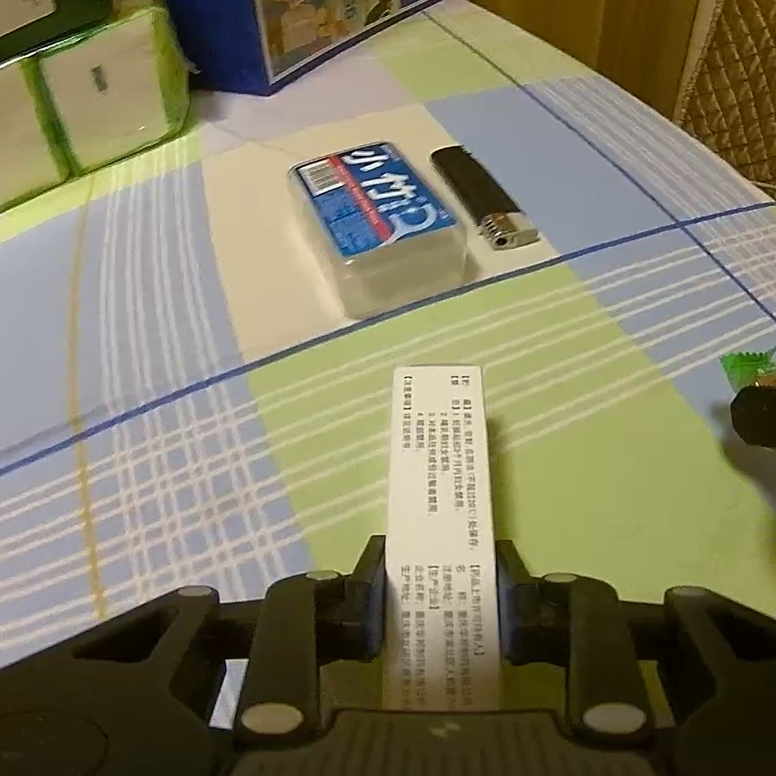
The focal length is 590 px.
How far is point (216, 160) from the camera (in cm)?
31.1
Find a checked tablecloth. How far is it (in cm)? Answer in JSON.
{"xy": [144, 397], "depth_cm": 21.2}
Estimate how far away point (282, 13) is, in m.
0.326
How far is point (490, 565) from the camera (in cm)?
13.1
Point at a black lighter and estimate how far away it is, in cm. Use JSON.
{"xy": [482, 199], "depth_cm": 27.3}
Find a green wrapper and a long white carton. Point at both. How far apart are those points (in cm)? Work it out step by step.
Green wrapper: at (742, 366), depth ≈ 17.8 cm
Long white carton: at (440, 508), depth ≈ 14.0 cm
Gap across the image ≈ 10.7 cm
Depth gap = 17.8 - 14.0 = 3.8 cm
Distance = sqrt(gap across the image^2 + depth gap^2) = sqrt(10.7^2 + 3.8^2) = 11.4 cm
